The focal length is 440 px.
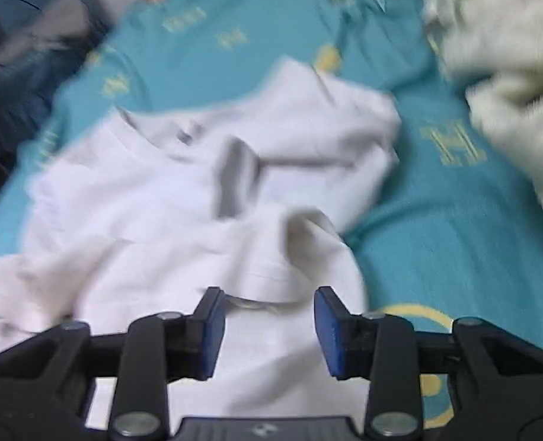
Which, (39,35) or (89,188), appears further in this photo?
(39,35)

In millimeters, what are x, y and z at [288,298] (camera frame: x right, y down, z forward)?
(8, 38, 211)

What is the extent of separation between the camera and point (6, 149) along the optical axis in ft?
3.640

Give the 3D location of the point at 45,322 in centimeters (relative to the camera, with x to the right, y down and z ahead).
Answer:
(-14.3, 6.7, 25.0)

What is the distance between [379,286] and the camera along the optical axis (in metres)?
0.257

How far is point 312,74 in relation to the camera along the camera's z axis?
372 mm

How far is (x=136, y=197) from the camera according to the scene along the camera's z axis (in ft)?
1.090

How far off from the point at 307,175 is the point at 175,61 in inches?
15.08

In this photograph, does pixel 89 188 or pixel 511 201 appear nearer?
pixel 511 201

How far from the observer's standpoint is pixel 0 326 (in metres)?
0.272

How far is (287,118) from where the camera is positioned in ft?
1.173

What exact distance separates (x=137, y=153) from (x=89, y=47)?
0.867 meters

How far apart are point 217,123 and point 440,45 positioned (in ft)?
0.863

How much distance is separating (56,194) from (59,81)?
2.611ft

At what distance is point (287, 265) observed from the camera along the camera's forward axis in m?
0.208

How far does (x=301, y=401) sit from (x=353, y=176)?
15.6cm

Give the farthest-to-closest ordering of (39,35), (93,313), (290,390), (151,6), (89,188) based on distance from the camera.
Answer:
1. (39,35)
2. (151,6)
3. (89,188)
4. (93,313)
5. (290,390)

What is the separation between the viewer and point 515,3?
0.202 m

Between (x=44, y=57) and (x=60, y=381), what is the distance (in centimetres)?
108.8

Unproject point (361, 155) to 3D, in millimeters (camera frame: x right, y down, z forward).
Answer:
(62, -44, 298)

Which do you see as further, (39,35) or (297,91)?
(39,35)

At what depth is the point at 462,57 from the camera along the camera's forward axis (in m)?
0.268

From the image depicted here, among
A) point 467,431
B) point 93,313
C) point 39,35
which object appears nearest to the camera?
point 467,431
